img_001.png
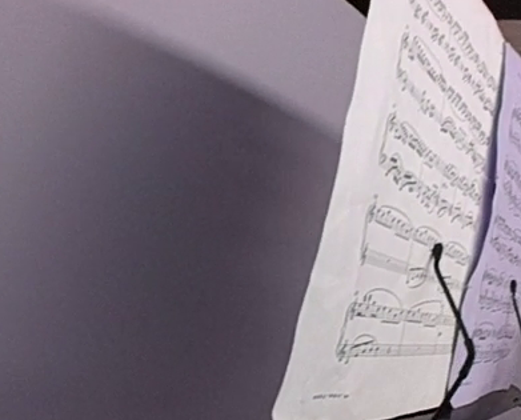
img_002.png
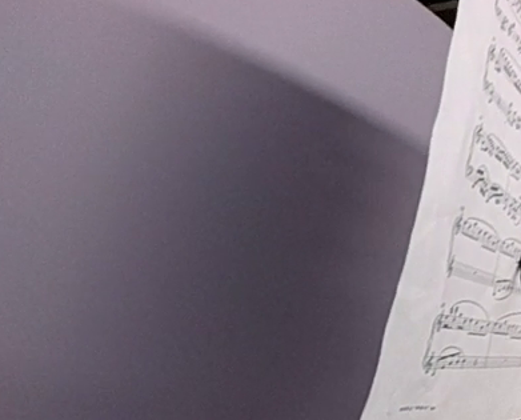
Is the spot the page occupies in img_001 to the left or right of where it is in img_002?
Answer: Left
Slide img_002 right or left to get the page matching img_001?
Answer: Left
